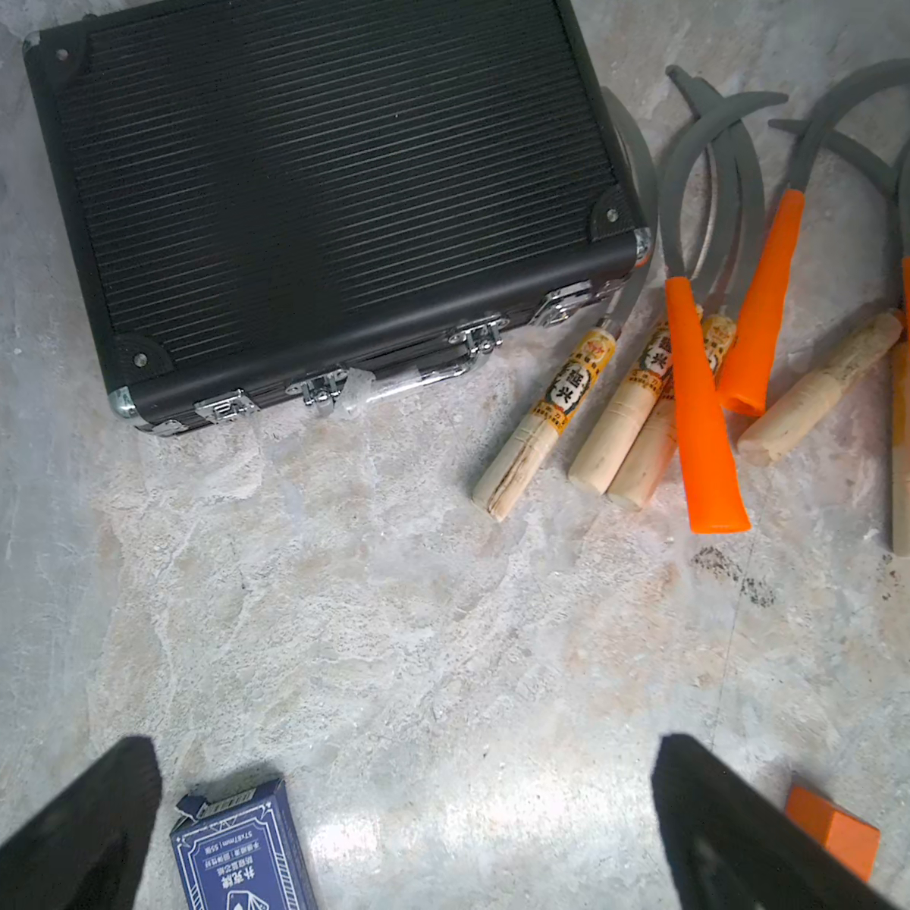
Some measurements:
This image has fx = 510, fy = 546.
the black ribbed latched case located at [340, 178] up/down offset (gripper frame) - Up by 9.2 centimetres.
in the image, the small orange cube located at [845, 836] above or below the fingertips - Below.
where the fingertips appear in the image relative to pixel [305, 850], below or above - Above.
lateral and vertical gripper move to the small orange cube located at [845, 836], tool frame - Right by 24.3 centimetres, down by 20.8 centimetres.
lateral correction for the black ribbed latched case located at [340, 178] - Left.
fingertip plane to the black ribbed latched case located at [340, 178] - 24.2 centimetres.
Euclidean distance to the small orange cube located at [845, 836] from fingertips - 33.5 centimetres.
